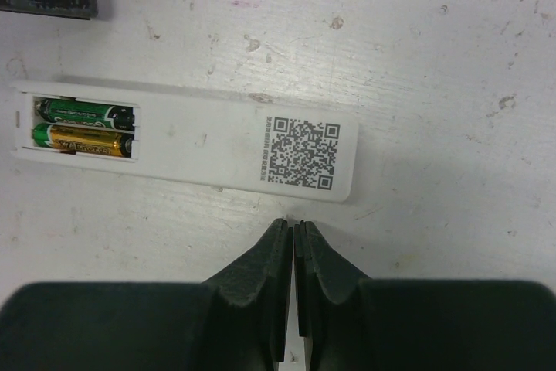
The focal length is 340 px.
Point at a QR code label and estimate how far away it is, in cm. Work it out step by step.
Position in the image: (300, 143)
Edges: (263, 148), (335, 157)
Span in pixels = sqrt((335 - 263)**2 + (157 - 148)**2) = 73 px
Actual span ~ 2.8 cm
Distance = focal length * actual span / span in pixels = 340 * 2.8 / 73 = 13.0 cm
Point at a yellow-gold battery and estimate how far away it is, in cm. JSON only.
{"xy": [79, 139], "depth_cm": 14.1}
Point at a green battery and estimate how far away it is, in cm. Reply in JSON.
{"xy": [62, 111], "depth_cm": 14.0}
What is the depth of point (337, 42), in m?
0.14
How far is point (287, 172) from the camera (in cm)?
13.0
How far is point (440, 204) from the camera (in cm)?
14.6
